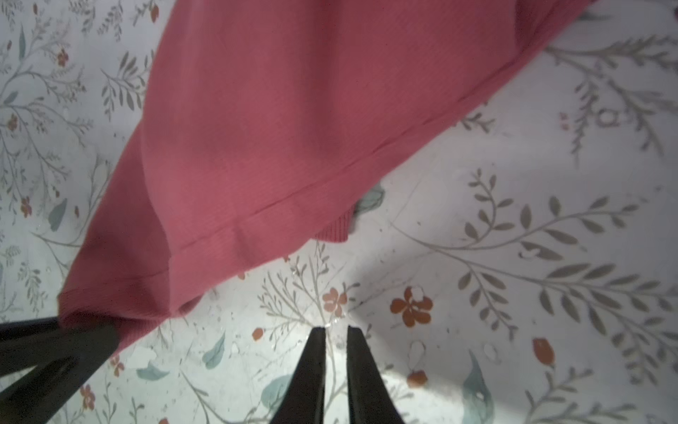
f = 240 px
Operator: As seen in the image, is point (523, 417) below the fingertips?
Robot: Yes.
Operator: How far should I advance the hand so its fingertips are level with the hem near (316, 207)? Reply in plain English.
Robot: The hem near (316, 207) is 0.024 m ahead.
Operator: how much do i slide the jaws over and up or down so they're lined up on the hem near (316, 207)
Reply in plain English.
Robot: Just 0.007 m to the left and 0.044 m up.
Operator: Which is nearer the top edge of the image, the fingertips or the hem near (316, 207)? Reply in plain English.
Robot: The hem near (316, 207) is closer to the top edge than the fingertips.
